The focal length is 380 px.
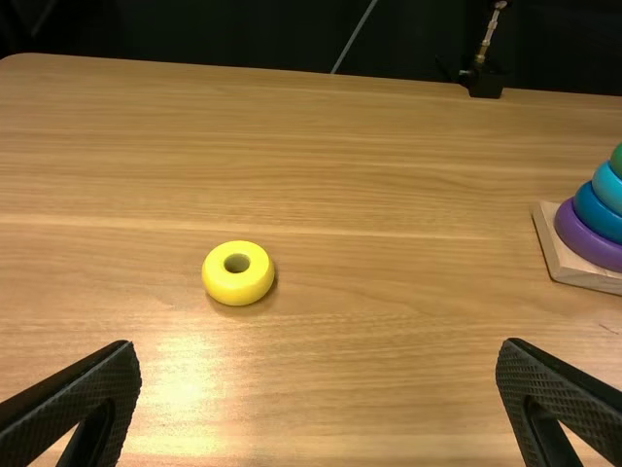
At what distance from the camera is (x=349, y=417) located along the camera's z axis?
0.21 metres

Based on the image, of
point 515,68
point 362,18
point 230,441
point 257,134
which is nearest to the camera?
point 230,441

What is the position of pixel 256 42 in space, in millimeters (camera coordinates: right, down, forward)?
(-93, -302, 603)

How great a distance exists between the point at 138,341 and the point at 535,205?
341 millimetres

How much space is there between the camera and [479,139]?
1.503ft

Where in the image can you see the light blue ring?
(604, 188)

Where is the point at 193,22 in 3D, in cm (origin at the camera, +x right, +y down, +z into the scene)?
(-18.6, -32.2, 58.1)

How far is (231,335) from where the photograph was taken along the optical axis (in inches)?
9.36

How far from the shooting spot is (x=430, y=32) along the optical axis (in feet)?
2.01

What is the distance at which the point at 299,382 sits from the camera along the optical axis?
219 mm

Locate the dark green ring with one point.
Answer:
(619, 163)

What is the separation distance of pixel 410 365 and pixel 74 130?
0.40 m

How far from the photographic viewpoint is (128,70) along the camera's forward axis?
1.721 ft

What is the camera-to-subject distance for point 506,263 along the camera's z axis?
12.00 inches

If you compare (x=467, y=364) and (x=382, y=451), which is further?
(x=467, y=364)

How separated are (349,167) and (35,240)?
0.909ft

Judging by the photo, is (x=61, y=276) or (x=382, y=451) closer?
(x=382, y=451)

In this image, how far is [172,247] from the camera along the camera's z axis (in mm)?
288

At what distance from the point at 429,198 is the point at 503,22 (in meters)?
0.48
